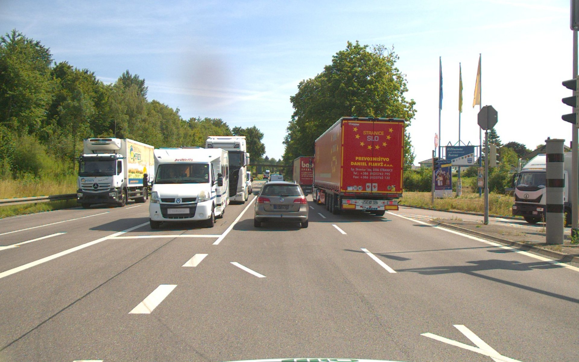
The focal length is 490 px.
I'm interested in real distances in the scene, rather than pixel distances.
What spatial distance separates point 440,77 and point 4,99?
143ft

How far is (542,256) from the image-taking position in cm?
1083

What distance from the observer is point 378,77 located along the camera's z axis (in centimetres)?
5857

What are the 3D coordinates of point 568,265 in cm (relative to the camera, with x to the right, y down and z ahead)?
(546, 165, 970)

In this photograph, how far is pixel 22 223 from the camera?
19500mm

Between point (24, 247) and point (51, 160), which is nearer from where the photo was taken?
point (24, 247)

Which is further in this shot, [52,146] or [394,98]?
[394,98]

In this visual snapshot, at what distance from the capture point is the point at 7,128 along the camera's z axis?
1940 inches

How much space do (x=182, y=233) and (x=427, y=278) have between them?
848 centimetres

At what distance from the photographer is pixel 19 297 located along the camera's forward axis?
655 cm

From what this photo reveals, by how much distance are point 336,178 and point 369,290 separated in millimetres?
14681

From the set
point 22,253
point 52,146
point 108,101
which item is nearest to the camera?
point 22,253

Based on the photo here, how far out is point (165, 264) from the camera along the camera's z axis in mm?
8953

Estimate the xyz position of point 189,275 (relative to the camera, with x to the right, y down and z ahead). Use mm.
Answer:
(-1723, 1516, 7982)

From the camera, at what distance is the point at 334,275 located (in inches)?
320

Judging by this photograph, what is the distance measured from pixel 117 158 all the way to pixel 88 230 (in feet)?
45.0

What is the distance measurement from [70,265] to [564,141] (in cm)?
1157

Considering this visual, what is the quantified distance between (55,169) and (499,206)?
40722mm

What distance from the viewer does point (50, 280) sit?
7724mm

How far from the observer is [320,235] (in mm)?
14033

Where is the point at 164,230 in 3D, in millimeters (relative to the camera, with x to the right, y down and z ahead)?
(-4044, 1572, 15161)

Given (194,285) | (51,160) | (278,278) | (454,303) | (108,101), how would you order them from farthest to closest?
(108,101)
(51,160)
(278,278)
(194,285)
(454,303)

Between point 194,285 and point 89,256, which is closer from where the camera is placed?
point 194,285
